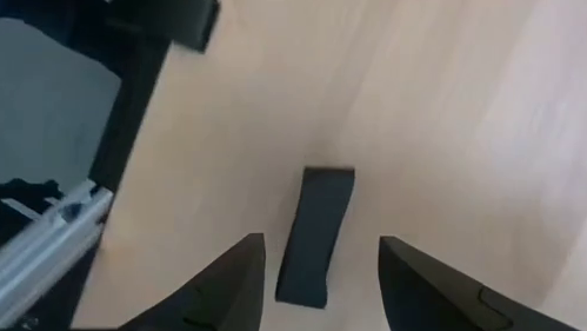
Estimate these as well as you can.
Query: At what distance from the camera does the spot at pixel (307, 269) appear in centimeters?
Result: I'd estimate 14.8 cm.
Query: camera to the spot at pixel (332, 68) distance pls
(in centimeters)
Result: Roughly 16.4 cm from the viewpoint.
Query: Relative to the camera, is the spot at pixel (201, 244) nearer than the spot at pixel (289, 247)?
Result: no
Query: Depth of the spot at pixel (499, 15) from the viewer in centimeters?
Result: I'd estimate 14.8 cm.
